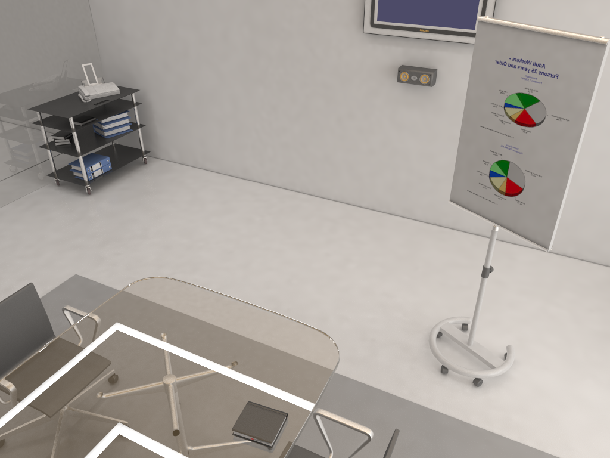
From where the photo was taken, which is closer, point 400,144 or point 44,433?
point 44,433

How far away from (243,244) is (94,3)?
318 cm

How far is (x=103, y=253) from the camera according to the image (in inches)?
181

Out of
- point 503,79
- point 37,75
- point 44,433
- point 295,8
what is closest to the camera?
point 44,433

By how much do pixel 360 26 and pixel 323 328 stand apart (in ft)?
8.21

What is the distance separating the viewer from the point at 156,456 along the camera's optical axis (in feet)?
6.85

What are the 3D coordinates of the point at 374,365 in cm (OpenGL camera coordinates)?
(45, -89, -346)

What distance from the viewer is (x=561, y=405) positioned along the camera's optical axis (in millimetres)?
3178

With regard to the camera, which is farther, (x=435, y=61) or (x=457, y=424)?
(x=435, y=61)

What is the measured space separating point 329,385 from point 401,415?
479 millimetres

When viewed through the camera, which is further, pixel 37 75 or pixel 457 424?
pixel 37 75

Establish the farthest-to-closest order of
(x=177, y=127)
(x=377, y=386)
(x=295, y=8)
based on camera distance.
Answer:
(x=177, y=127) > (x=295, y=8) > (x=377, y=386)

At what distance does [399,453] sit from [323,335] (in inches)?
33.5

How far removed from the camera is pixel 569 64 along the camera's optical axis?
2356mm

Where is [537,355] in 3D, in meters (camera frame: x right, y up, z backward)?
(1.55, -0.84, -3.53)

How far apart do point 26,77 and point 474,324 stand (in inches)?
186

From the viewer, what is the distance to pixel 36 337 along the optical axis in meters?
2.97

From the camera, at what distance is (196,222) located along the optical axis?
5024 millimetres

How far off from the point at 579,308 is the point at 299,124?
9.54 feet

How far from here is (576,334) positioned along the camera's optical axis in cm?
370

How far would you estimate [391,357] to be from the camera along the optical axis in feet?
11.6

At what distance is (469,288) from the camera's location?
13.6 ft

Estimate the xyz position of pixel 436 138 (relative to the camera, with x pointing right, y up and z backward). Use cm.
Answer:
(114, 78, -456)
